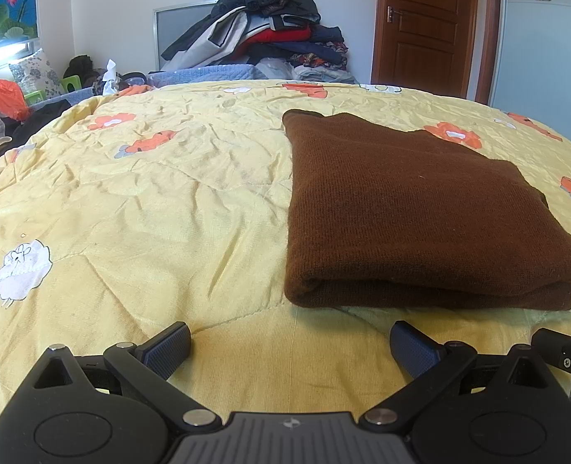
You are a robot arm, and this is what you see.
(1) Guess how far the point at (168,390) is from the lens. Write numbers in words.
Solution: Seven centimetres.
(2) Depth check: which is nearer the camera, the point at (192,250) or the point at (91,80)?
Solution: The point at (192,250).
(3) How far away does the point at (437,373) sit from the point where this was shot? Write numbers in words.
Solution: Seven centimetres.
